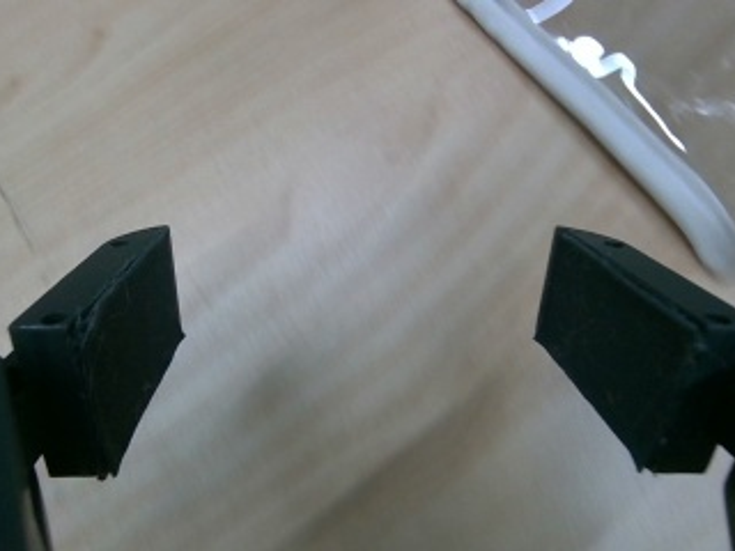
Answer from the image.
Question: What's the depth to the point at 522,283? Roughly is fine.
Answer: About 13 cm

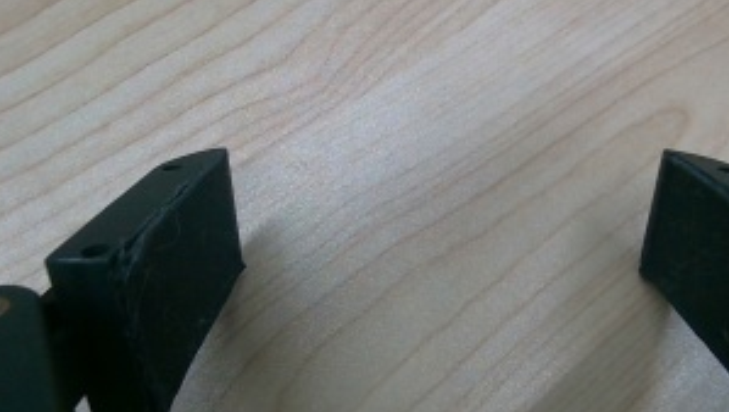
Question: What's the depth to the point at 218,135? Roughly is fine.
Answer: About 12 cm

